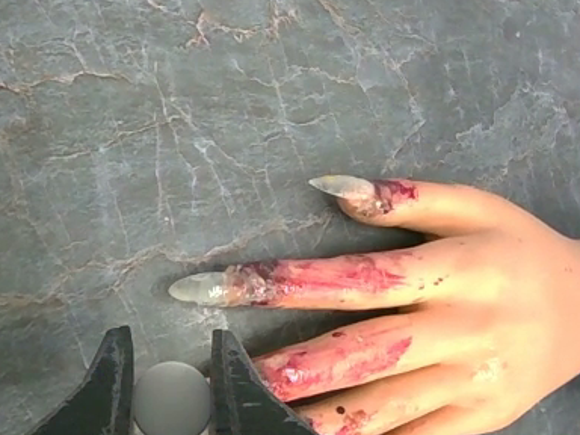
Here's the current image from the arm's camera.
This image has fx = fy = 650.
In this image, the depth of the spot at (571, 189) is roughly thirty-five centimetres.
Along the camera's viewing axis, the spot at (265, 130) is twenty-one centimetres out.
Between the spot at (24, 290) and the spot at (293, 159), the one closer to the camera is the spot at (24, 290).
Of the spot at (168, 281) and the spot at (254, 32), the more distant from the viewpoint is the spot at (254, 32).
